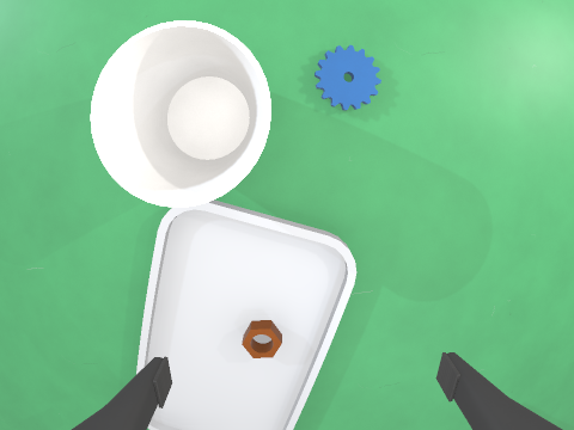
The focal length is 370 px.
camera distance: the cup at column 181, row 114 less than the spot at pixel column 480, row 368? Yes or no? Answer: yes
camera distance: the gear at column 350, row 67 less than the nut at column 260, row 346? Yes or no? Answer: yes
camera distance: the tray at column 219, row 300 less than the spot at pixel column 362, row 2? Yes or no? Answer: no
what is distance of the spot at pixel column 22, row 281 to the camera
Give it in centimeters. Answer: 26.5 centimeters
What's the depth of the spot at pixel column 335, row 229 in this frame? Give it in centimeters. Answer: 25.8 centimeters
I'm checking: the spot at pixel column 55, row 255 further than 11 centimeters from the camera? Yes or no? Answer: yes
